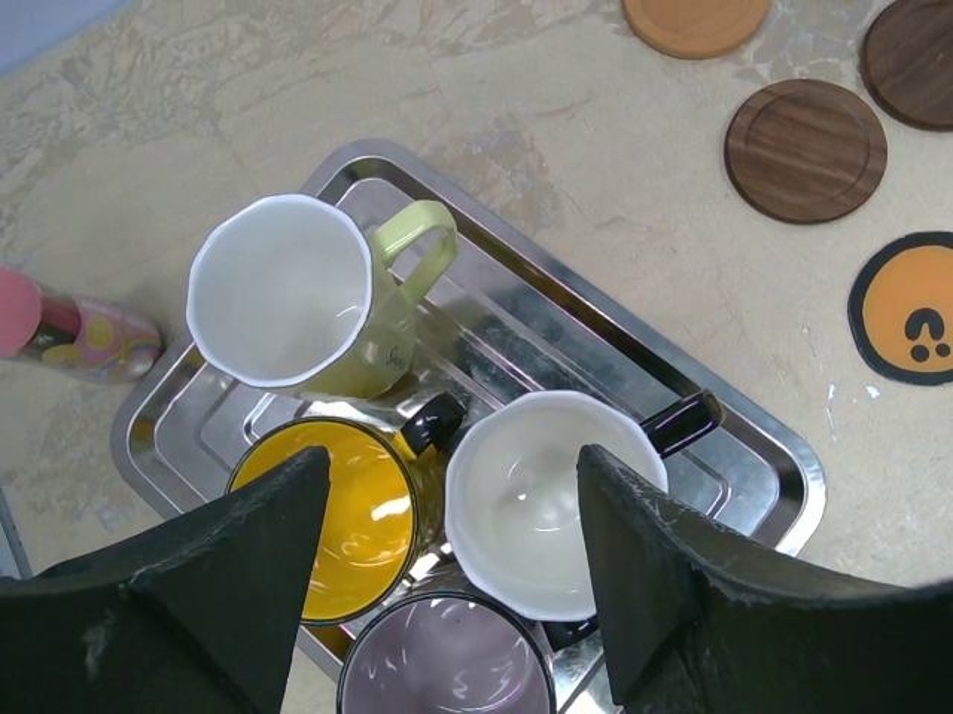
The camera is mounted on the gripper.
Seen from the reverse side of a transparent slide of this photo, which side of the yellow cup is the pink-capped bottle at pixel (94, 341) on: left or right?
Right
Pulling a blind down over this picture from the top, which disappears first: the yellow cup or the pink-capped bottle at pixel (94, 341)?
The pink-capped bottle
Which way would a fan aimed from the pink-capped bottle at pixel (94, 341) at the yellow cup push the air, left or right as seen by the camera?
Right
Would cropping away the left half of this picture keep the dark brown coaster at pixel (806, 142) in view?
Yes
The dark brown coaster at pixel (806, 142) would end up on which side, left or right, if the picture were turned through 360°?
Right
